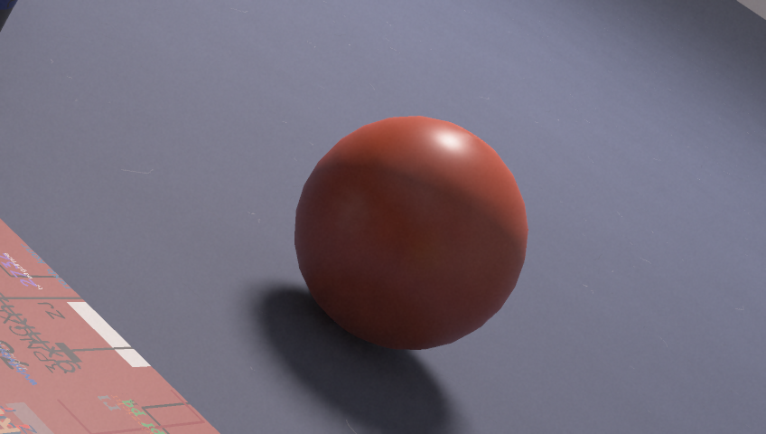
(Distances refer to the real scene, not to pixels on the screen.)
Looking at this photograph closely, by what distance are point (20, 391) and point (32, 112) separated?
0.652 ft

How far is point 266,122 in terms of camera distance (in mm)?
519

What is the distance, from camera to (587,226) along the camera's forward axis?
651mm

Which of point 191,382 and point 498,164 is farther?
point 498,164

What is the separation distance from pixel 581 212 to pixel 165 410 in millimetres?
447

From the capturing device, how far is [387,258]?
363mm

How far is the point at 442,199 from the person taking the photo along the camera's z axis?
1.194 ft

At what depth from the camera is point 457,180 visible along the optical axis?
36.7 cm

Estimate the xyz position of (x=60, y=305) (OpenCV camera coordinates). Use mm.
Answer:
(-50, 14, 247)

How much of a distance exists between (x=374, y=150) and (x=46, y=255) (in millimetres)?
81

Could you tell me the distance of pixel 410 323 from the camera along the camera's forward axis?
1.218ft

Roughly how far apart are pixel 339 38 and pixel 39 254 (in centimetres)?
38.7

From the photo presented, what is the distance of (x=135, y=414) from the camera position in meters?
0.229

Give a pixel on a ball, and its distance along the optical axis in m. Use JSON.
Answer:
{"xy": [411, 232], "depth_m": 0.362}

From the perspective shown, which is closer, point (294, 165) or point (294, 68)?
point (294, 165)

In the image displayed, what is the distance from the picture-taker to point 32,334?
0.765 ft

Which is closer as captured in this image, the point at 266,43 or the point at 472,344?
the point at 472,344

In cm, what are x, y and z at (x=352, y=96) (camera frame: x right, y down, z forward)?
(-1.2, -4.7, 62.1)
